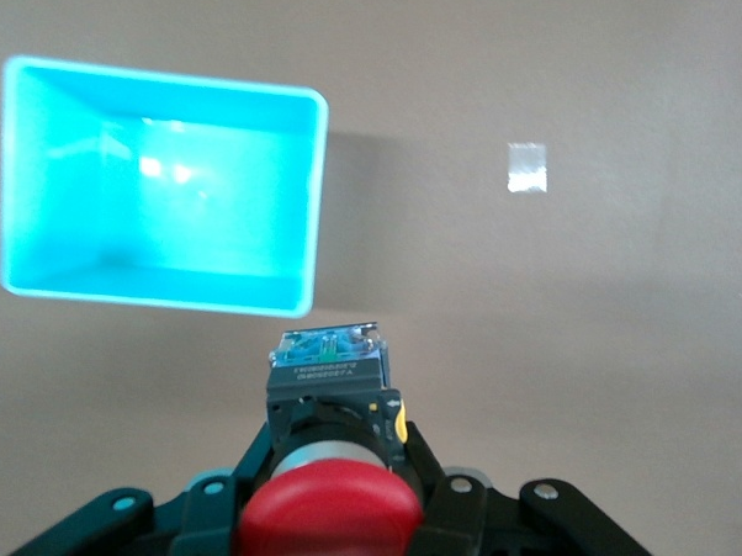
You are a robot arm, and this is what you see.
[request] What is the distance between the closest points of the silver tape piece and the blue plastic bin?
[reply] roughly 12 centimetres
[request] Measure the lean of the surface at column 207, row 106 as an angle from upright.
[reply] roughly 5°
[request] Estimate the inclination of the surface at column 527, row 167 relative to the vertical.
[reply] roughly 90°
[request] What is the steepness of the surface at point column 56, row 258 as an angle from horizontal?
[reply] roughly 83°
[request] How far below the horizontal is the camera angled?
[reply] roughly 82°
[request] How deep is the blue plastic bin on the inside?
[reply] roughly 7 centimetres
